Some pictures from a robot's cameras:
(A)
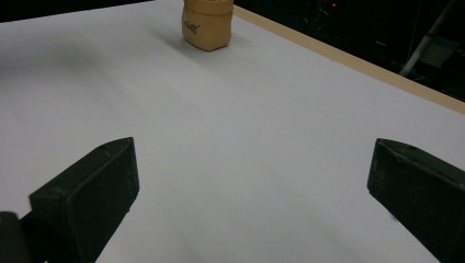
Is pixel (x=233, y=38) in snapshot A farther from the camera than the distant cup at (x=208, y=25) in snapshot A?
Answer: Yes
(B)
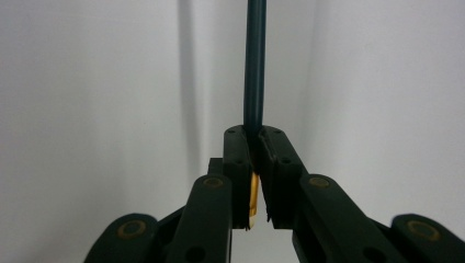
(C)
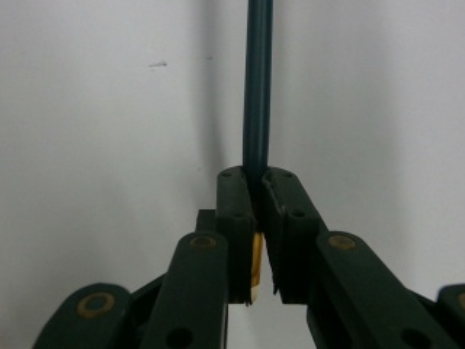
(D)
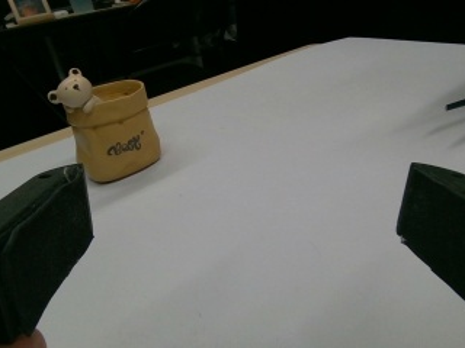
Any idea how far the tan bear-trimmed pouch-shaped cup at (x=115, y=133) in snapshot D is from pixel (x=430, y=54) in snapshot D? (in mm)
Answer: Just about 509 mm.
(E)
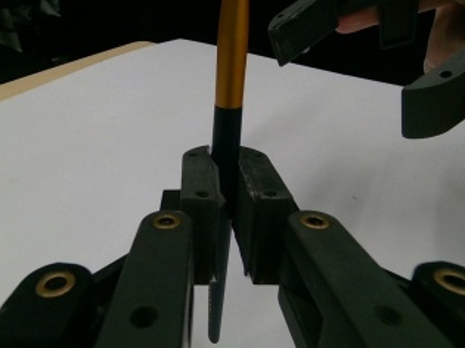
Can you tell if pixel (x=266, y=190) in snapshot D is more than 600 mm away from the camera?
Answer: No
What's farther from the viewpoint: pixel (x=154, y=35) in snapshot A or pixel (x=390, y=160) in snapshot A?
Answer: Looks like pixel (x=154, y=35) in snapshot A.
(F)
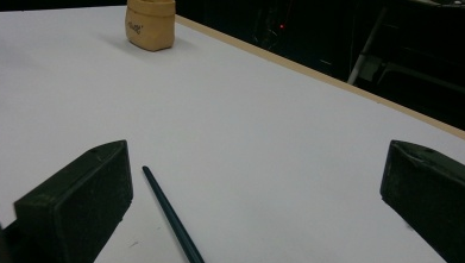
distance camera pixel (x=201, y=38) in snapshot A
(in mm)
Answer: The depth is 367 mm.
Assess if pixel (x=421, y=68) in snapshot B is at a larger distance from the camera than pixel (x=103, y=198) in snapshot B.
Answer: Yes
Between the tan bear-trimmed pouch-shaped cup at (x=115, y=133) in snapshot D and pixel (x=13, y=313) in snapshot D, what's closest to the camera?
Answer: I'd say pixel (x=13, y=313) in snapshot D.
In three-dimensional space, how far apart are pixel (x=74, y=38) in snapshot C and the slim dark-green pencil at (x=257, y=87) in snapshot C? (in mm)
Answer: Straight line: 71 mm.
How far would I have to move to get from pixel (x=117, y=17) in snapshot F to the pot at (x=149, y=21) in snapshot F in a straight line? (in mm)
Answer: approx 198 mm
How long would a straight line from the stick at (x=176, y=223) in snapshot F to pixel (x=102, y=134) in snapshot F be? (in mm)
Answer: It comes to 127 mm.
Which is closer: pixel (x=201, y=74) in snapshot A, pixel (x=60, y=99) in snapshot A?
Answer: Pixel (x=60, y=99) in snapshot A is closer.
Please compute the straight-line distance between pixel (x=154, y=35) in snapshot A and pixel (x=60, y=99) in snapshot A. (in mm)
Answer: That's roughly 200 mm.
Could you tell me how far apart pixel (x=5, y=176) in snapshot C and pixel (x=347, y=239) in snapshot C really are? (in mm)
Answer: approx 119 mm
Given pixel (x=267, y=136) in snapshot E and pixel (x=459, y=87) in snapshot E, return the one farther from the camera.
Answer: It's pixel (x=267, y=136) in snapshot E.
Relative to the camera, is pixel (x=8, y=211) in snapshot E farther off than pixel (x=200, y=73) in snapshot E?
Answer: No
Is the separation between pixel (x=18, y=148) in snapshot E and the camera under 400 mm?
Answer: Yes
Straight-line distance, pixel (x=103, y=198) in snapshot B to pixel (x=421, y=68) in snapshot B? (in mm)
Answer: Somewhere around 230 mm.
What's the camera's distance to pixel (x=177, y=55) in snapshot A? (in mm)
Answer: Estimated at 367 mm.
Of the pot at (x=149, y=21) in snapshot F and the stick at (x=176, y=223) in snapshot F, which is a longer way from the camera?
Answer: Looks like the pot.
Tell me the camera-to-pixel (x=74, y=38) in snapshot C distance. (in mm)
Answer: Depth: 106 mm.
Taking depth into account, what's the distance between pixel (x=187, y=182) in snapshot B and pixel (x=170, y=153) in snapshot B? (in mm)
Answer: I get 22 mm.
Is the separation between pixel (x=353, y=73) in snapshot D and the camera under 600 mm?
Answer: Yes
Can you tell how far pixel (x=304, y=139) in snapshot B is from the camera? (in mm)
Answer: That's 162 mm.
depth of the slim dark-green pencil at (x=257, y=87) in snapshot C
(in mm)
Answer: Close to 78 mm.
